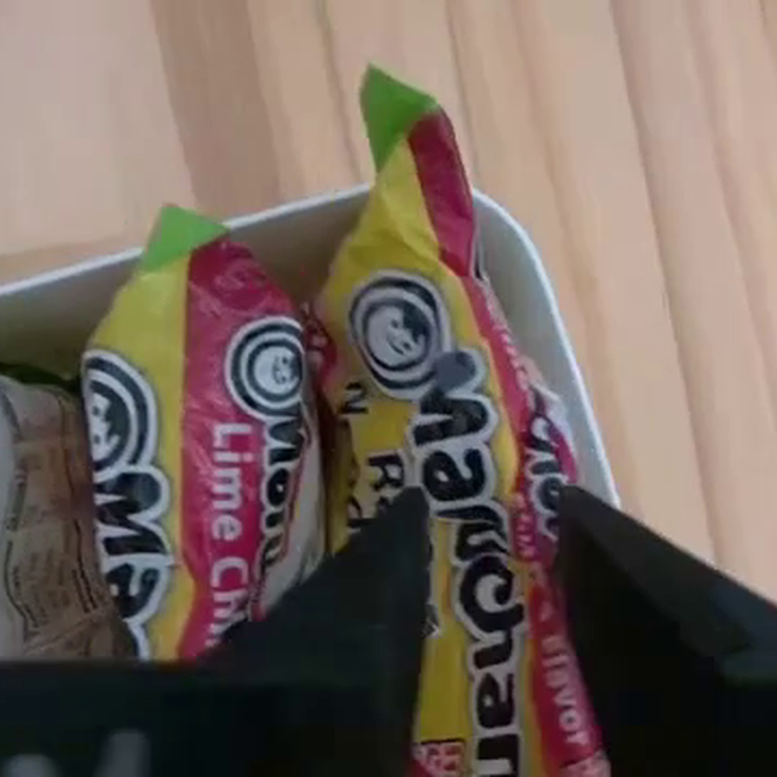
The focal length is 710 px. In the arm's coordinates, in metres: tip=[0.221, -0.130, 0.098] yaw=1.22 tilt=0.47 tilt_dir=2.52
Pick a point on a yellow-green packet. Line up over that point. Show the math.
Yellow-green packet: pixel (471, 411)
Where the gripper would land: (495, 510)
Offset right in the picture ≈ -0.004 m
Offset up in the picture ≈ 0.016 m
Picture right, in the arm's axes = (cos(yaw), sin(yaw)) = (cos(1.22), sin(1.22)) = (0.344, 0.939)
Picture up, in the arm's axes = (-sin(yaw), cos(yaw)) = (-0.939, 0.344)
Move = offset right × picture right + offset up × picture up = -0.004 × (0.344, 0.939) + 0.016 × (-0.939, 0.344) = (-0.016, 0.002) m
New position = tip + move = (0.221, -0.130) + (-0.016, 0.002) = (0.205, -0.128) m
Distance to move = √((-0.016)² + 0.002²) = 0.016 m
Already lined up (within 0.02 m)? 0.016 < 0.02, so yes
